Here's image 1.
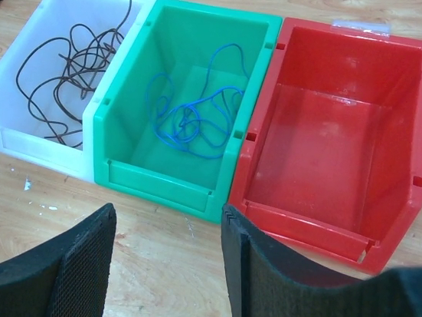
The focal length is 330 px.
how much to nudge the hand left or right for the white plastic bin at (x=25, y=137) Left by 5.7 inches
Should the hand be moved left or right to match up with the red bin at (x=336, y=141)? Right
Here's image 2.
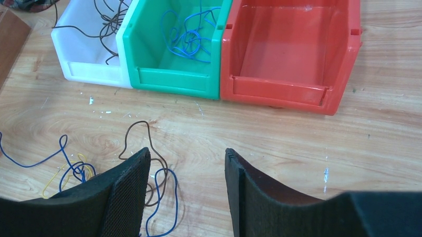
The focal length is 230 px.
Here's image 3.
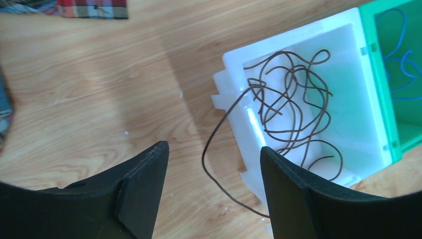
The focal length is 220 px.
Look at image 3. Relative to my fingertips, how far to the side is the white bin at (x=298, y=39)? Right by 2.4 inches
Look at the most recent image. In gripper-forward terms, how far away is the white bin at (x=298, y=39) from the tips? 2.6 inches
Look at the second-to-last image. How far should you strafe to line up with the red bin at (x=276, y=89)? Right by 3.5 inches
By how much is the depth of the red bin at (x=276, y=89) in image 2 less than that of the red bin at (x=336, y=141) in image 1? 3.2 inches
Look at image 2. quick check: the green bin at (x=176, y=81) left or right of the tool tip Left
